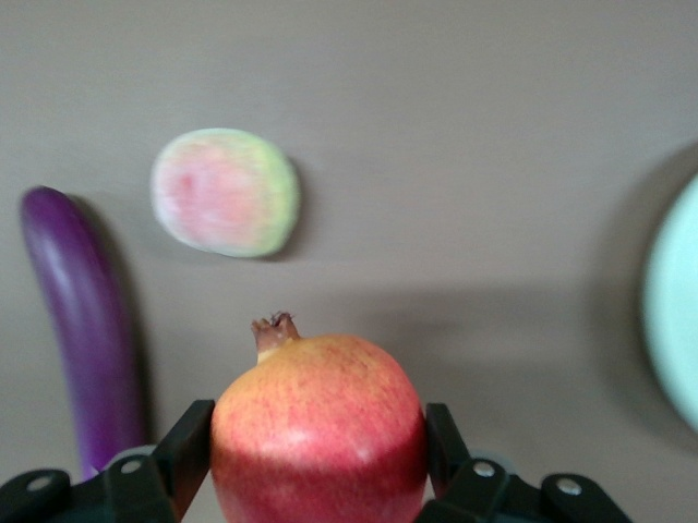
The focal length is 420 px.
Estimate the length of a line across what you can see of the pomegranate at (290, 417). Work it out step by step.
Real span ≈ 6.8 cm
Endpoints: (213, 417), (423, 417)
Span in pixels = 423 - 213 = 210 px
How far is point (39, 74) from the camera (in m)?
0.272
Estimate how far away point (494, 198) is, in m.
0.275
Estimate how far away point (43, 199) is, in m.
0.248
